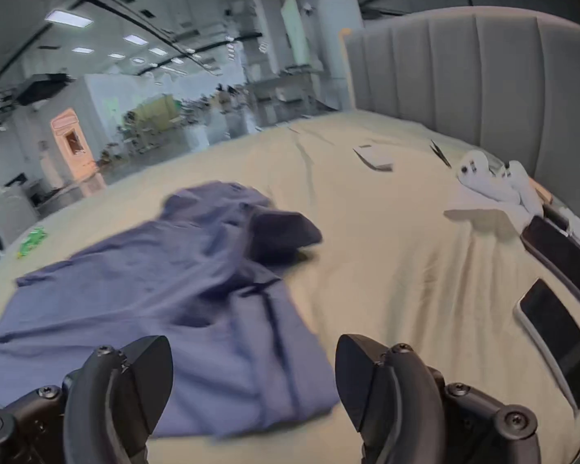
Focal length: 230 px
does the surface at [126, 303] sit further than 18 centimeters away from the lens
yep
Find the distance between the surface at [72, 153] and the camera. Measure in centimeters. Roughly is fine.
~466 centimeters
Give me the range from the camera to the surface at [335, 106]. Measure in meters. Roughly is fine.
~3.41 meters
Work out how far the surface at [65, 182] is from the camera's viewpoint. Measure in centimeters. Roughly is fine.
~480 centimeters
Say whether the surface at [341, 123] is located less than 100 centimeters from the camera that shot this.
yep
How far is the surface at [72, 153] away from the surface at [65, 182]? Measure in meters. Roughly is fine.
~0.99 meters
